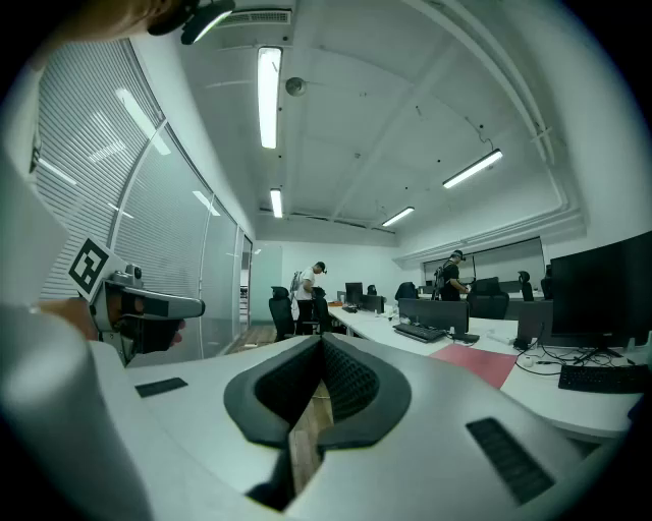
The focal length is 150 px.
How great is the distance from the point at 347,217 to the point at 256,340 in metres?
4.47

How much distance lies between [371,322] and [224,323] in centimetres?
229.9

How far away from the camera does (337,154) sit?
8.574 feet

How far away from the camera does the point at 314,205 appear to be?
14.925 ft

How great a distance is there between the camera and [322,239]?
4.98 metres

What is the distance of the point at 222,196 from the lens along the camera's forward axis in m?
2.03

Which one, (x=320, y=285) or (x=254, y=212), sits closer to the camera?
(x=254, y=212)

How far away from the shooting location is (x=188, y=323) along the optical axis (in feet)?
4.15

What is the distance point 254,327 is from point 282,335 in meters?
2.67

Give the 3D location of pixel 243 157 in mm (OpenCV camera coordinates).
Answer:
(-1613, -2044, 2576)

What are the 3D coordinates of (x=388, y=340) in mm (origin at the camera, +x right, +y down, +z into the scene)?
(478, 608, 1021)

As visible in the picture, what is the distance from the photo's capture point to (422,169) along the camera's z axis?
104.14 inches

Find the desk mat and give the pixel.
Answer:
(479, 365)

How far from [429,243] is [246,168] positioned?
527.6 cm

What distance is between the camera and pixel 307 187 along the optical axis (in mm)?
3721

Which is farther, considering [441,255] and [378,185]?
[441,255]

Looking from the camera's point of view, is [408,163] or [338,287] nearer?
[408,163]

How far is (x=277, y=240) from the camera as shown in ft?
15.10
